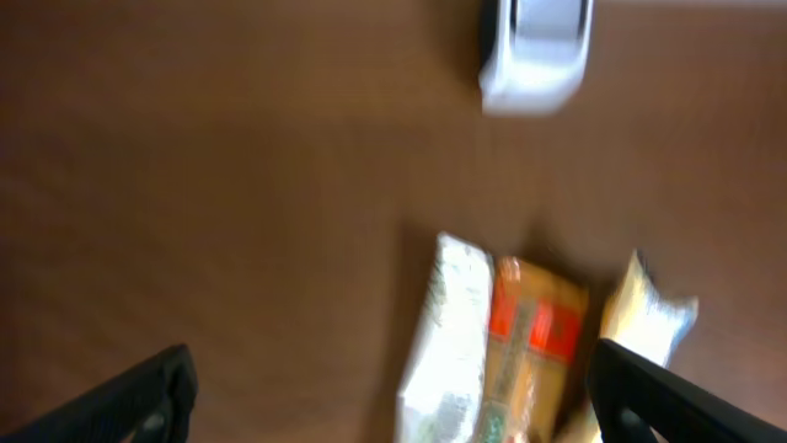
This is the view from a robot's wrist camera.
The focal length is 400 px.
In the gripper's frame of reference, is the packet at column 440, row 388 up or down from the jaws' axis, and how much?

down 17.9 centimeters

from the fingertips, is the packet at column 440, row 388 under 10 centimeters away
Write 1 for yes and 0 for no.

0

